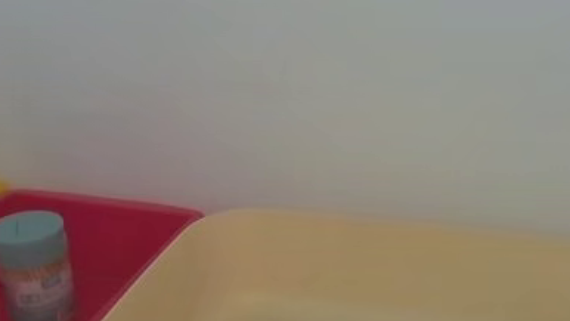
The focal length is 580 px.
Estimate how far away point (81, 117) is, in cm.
47.6
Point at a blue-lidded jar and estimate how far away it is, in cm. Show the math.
Pixel: (27, 240)
Opposite edges: (2, 283), (70, 267)
Size in the image = √((70 - 2)² + (283 - 267)²) = 70 px
Real size ≈ 4.4 cm
Depth = focal length · real size / size in the image = 580 · 4.4 / 70 = 36.5 cm
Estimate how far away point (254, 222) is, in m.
0.417
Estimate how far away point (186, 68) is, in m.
0.428
